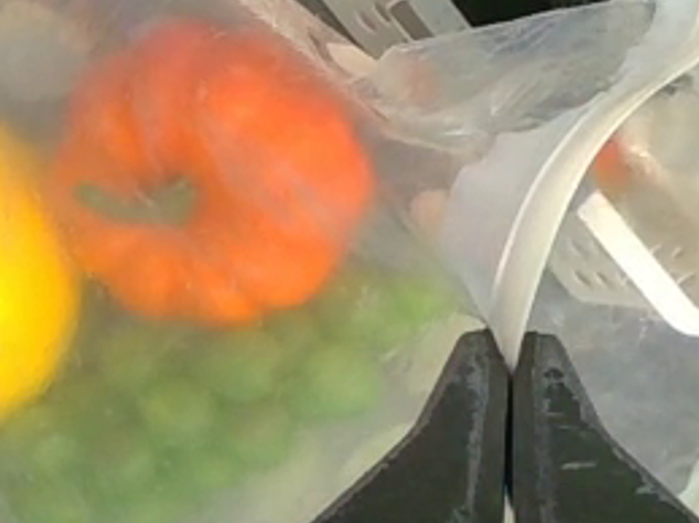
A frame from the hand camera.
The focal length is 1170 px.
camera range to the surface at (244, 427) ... 314 millimetres.
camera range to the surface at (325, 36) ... 375 millimetres.
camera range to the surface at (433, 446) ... 105 millimetres.
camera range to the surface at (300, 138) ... 291 millimetres.
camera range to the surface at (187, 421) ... 318 millimetres.
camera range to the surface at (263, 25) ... 339 millimetres.
